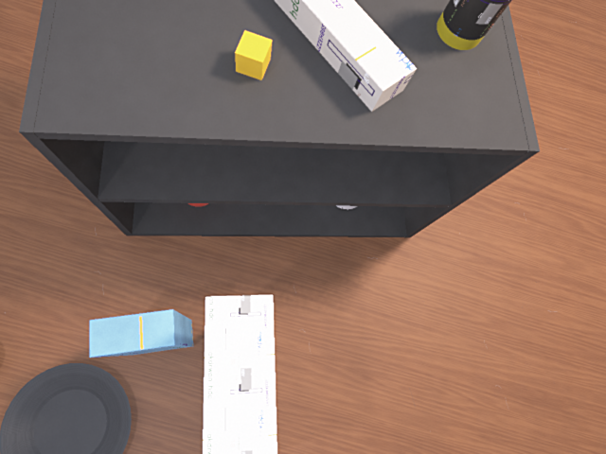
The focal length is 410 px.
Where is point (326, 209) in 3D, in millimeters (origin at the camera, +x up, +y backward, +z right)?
(31, -713, 40)

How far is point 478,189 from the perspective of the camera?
1.678 ft

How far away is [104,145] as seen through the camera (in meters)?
0.522

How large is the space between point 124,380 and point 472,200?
66.4cm

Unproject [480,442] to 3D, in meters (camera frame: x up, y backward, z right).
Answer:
(-0.339, -0.650, 0.280)

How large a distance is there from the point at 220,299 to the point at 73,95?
22.3 centimetres

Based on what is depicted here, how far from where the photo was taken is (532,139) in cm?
41.6

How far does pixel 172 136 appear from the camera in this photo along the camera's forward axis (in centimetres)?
36.4

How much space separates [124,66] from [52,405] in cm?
48.8

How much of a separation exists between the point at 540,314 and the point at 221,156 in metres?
0.609

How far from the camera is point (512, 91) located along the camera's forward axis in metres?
0.431

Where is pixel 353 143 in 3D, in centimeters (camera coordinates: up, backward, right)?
(7.9, -38.7, 4.8)

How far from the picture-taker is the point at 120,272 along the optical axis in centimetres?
64.7

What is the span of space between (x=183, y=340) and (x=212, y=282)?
149mm

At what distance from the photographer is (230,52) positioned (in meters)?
0.397

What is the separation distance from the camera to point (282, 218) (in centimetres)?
69.8

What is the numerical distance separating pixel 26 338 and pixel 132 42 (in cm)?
47.2

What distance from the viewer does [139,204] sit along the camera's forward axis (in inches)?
26.40
